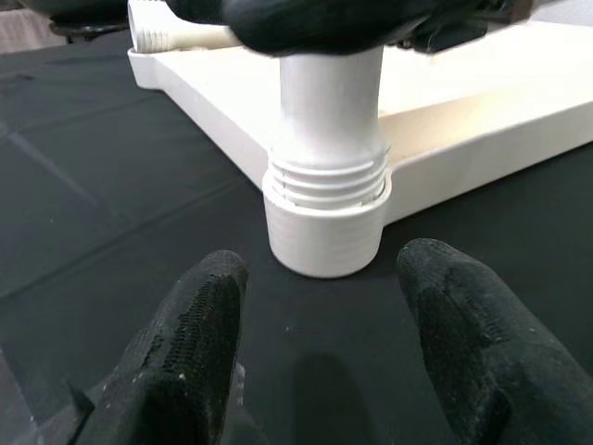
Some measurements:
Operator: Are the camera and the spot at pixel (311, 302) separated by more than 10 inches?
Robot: no
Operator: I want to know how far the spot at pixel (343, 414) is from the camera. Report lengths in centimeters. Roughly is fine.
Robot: 13 centimeters or so.
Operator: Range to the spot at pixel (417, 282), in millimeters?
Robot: I'd estimate 86 millimeters.
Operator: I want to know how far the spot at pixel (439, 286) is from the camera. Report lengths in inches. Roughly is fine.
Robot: Looks like 3 inches.
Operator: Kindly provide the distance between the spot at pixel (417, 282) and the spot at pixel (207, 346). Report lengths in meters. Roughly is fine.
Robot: It's about 0.05 meters.
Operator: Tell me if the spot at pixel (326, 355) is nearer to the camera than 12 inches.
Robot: yes
